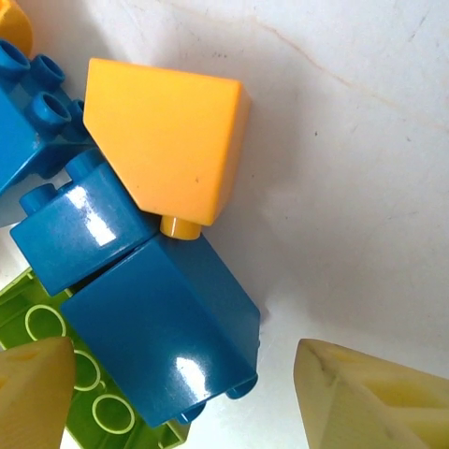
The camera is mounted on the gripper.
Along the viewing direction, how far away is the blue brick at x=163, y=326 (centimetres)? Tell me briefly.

Approximately 8.5 cm.

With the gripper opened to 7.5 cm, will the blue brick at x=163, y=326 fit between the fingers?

Yes.

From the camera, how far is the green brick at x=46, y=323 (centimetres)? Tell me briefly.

Approximately 10.7 cm.

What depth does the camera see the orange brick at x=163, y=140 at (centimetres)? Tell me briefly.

Looks like 7.4 cm.

